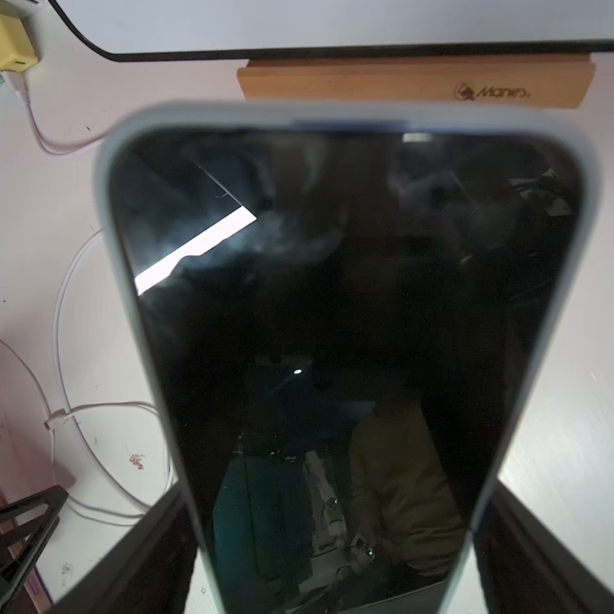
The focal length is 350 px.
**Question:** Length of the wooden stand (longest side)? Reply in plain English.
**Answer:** Estimated 19.1 cm.

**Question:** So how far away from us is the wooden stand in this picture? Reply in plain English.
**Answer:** Close to 18.3 cm.

